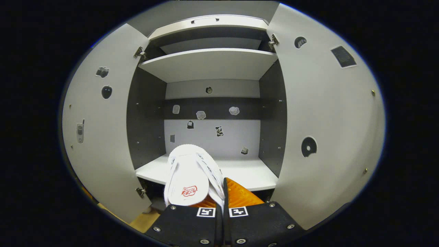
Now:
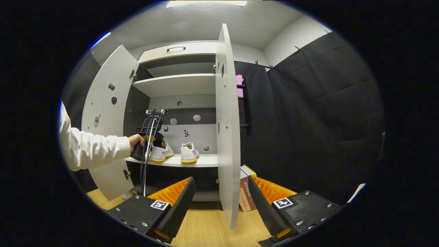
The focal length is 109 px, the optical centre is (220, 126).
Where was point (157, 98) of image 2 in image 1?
[177, 84]
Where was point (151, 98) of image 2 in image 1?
[168, 84]
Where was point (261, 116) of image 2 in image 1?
hidden
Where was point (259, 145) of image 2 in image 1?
hidden
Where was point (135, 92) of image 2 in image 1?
[143, 76]
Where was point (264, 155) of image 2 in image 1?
hidden
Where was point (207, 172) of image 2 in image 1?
hidden
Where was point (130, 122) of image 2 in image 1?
[137, 121]
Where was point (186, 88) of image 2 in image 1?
[221, 69]
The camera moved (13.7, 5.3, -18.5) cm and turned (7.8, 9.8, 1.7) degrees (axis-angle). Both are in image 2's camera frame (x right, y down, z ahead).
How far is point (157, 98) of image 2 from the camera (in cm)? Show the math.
Same point in image 1: (177, 84)
Lens distortion: too large to triangulate
Estimated depth ≈ 70.8 cm
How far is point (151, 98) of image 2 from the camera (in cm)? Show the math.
Same point in image 1: (168, 84)
Lens distortion: too large to triangulate
Estimated depth ≈ 69.8 cm
